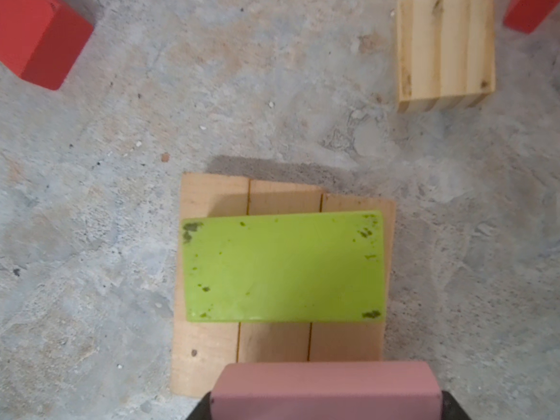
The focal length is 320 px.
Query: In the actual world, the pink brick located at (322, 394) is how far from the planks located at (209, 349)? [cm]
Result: 5.1 centimeters
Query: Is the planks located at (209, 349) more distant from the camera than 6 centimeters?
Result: Yes
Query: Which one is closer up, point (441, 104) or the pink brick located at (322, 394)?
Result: The pink brick located at (322, 394)
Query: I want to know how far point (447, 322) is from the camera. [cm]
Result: 10.8 centimeters
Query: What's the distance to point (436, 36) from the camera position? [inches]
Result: 3.8 inches
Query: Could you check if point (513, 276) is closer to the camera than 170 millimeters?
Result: Yes
